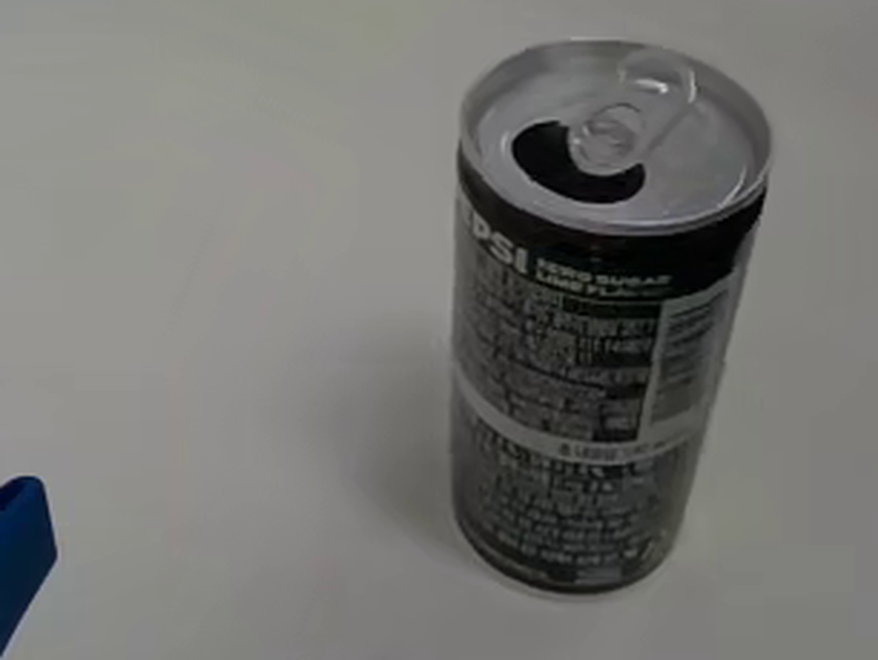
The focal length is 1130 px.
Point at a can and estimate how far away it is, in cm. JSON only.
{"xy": [606, 317], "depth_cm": 17.8}
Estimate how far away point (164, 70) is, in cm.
38.4
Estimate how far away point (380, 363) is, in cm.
28.0
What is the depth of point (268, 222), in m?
0.321
